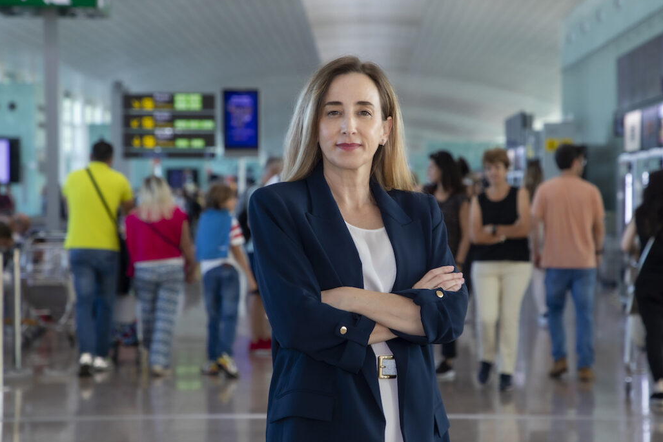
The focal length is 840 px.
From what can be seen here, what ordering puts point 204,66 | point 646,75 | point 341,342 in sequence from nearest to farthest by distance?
point 341,342 → point 646,75 → point 204,66

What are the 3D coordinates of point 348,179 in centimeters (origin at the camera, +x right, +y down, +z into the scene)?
(4, -11, 218)

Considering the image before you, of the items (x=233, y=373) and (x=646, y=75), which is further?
(x=646, y=75)

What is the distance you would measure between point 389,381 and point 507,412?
390 cm

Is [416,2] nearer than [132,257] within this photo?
No

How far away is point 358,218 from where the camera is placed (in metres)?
2.17

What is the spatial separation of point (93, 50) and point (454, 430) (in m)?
28.3

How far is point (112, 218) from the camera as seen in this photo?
23.6ft

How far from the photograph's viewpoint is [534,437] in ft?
16.6

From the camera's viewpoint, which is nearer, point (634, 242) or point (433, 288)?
point (433, 288)

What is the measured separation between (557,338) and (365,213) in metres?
4.97

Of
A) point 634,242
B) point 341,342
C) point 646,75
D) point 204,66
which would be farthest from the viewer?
point 204,66

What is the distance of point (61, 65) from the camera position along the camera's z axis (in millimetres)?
31845

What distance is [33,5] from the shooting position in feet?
30.2

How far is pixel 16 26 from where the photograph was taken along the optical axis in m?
24.9

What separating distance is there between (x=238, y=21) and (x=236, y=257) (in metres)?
24.4

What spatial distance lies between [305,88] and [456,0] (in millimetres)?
24936

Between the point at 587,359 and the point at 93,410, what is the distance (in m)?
3.78

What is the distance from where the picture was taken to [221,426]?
5342 mm

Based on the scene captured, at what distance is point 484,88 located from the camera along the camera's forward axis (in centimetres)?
4286

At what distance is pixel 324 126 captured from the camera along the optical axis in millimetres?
2130

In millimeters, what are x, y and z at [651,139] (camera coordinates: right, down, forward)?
(4394, -1118, 11540)

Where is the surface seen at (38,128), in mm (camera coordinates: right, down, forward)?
(-7897, -2488, 22858)
